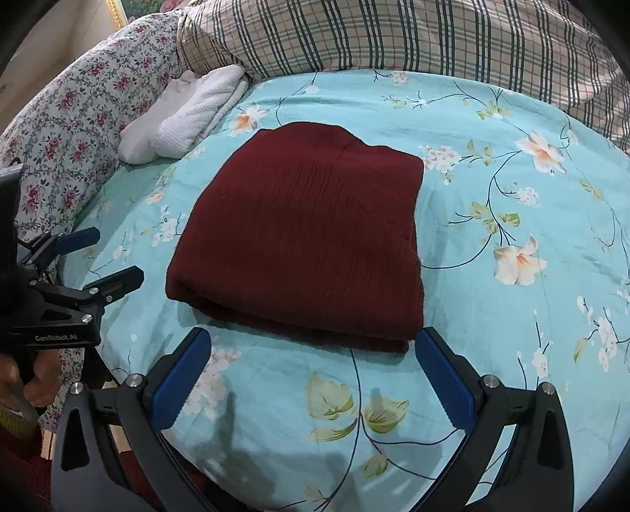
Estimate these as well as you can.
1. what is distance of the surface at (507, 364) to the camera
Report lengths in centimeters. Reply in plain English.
In this image, the depth of the surface at (507, 364) is roughly 12.5 cm.
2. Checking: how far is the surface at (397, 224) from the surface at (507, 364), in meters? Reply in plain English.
The estimated distance from the surface at (507, 364) to the surface at (397, 224) is 0.144 m.
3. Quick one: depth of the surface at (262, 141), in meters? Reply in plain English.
The camera sees the surface at (262, 141) at a depth of 0.268 m.
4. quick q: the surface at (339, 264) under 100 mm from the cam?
no
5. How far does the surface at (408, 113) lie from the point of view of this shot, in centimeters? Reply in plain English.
Looking through the camera, the surface at (408, 113) is about 33.3 cm away.
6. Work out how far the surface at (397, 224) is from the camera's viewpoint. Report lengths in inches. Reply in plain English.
Seen from the camera, the surface at (397, 224) lies at a depth of 7.2 in.
